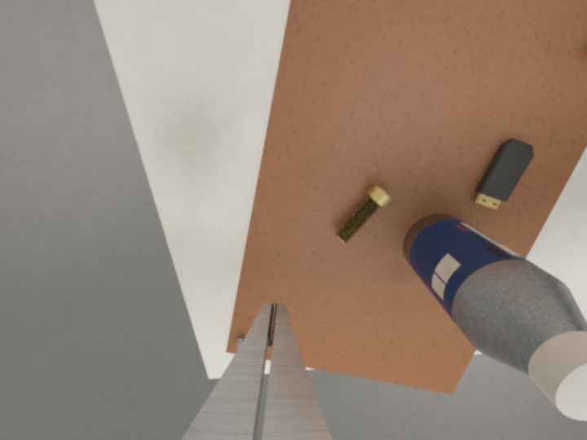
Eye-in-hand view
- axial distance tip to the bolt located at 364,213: 0.083 metres
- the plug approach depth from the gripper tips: 0.087 metres
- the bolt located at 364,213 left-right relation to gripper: right
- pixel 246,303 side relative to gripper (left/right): left
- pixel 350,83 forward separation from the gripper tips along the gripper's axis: 0.097 metres
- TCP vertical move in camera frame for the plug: up
